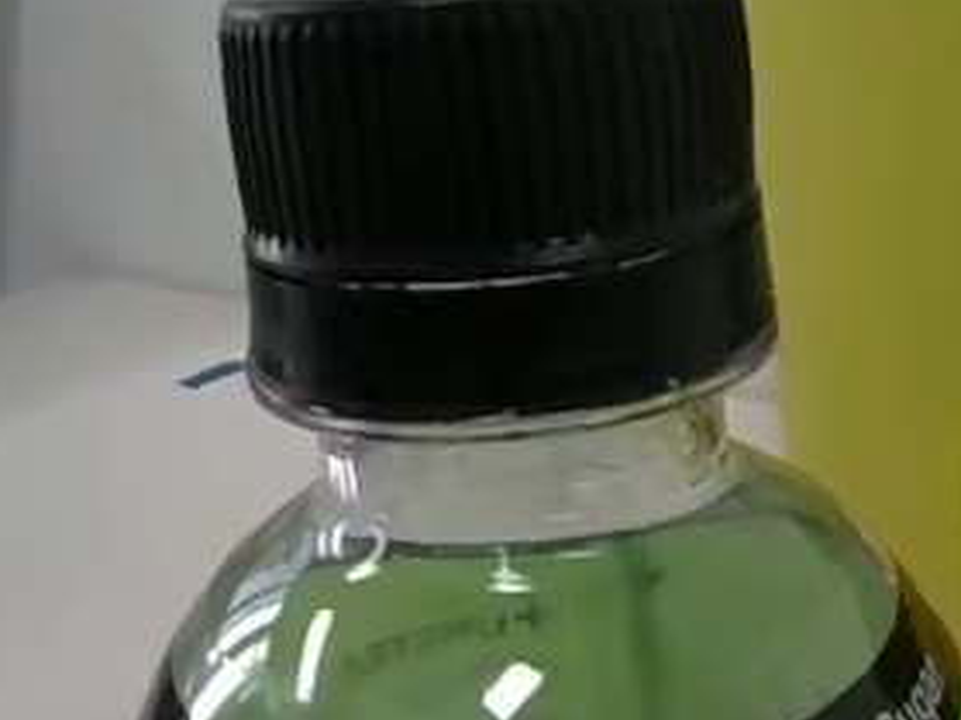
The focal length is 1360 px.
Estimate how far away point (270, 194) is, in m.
0.074
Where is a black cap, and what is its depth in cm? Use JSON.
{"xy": [508, 184], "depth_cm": 6.9}
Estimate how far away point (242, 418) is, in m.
0.623
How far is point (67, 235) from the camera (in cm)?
90.2
